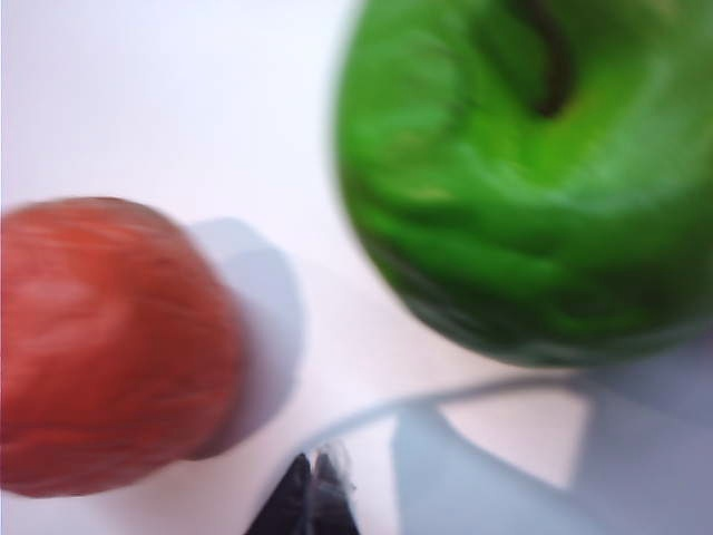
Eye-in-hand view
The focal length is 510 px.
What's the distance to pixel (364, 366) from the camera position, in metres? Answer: 0.14 metres
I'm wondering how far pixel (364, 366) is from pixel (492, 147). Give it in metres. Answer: 0.09 metres
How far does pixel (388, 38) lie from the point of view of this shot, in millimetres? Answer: 78 millimetres
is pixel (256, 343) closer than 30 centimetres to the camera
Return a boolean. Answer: true
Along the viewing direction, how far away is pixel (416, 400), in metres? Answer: 0.14 metres
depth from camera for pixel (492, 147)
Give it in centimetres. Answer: 7 centimetres
